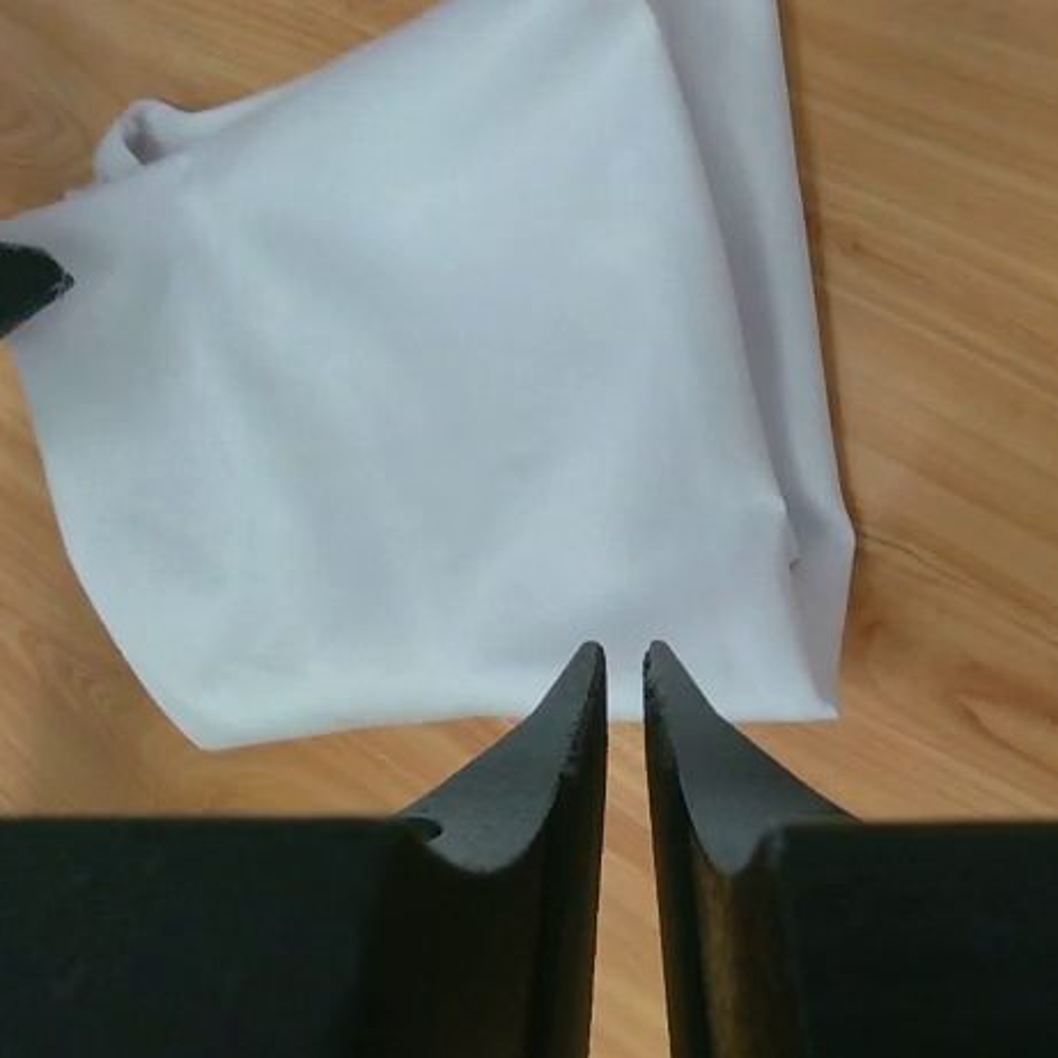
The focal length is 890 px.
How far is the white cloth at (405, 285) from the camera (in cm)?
22.9
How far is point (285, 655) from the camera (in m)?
0.263
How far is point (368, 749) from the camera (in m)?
0.305
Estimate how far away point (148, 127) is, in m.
0.287
